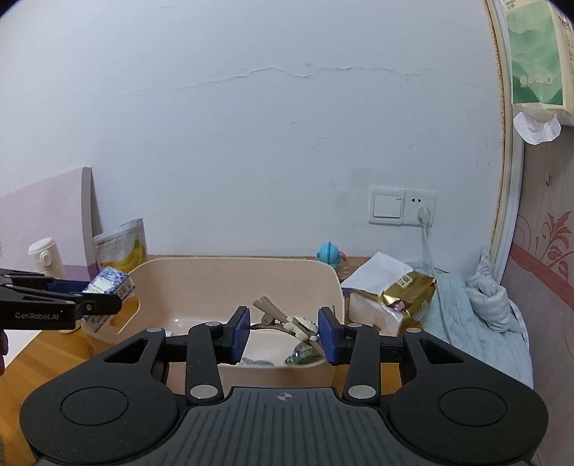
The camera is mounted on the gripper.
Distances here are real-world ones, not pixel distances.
Measure the point at column 396, row 351 to the point at column 315, row 276, straight line. Roughly is fine. Answer: 29 centimeters
In this picture, how far from the camera is the point at column 192, row 113? Roughly is fine. Answer: 56 centimeters
Let me know the depth of the point at column 312, row 117. Roughly is fine. Answer: 55 centimeters
Give me the direct distance from the point at column 385, row 261 to the point at column 192, row 113. Roughly is fine. Answer: 55 centimeters
please estimate depth for the point at column 92, row 296
Roughly is fine. Answer: 17 centimeters
Which one is more distant from the lens: the point at column 385, row 261 or the point at column 151, row 312? Answer: The point at column 385, row 261
Does the point at column 396, row 351 lie farther from the camera than the point at column 315, row 276? Answer yes or no. Answer: No
